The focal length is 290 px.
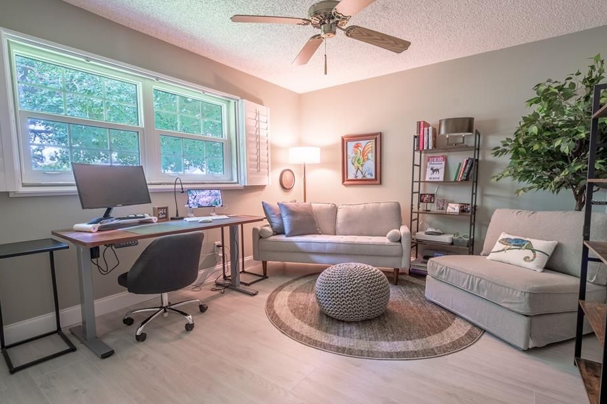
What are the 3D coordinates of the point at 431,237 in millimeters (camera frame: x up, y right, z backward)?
(-397, 1419, -3298)

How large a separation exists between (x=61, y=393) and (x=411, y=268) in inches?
124

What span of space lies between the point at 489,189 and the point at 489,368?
214cm

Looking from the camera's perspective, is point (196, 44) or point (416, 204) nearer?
point (196, 44)

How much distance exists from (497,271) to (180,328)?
233 cm

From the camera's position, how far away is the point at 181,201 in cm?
299

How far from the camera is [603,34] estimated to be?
2.71 metres

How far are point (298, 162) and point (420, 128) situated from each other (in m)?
1.57

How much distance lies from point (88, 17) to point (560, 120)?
12.2 ft

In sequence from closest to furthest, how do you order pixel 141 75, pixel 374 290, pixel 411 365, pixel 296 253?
1. pixel 411 365
2. pixel 374 290
3. pixel 141 75
4. pixel 296 253

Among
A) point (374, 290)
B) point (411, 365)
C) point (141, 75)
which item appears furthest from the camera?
point (141, 75)

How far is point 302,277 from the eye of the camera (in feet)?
10.8

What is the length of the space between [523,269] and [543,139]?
101 centimetres

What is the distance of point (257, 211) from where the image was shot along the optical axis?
3.89 metres

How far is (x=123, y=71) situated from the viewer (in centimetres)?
251

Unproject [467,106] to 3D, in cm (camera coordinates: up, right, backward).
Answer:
(108, 185, -337)

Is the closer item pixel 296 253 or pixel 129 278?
pixel 129 278

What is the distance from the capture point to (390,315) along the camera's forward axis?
7.70 ft

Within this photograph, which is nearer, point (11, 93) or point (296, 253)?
point (11, 93)

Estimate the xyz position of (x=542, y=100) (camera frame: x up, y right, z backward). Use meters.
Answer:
(0.78, 1.84, -2.31)

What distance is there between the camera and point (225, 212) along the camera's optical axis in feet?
11.3

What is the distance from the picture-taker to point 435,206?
3.61 meters

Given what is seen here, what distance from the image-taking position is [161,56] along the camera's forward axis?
276 centimetres
